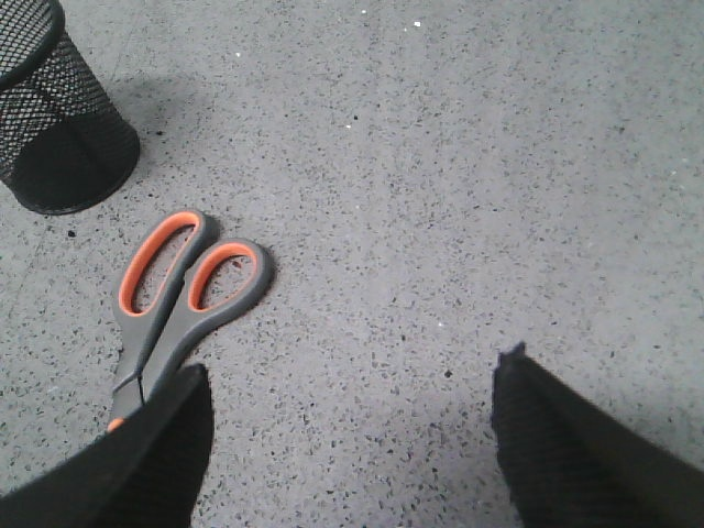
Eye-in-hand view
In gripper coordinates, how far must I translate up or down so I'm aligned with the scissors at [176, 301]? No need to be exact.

Down 5 cm

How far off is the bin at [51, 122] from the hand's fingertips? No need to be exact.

About 25 cm

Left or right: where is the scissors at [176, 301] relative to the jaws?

Left

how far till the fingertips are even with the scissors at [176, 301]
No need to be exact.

About 15 cm

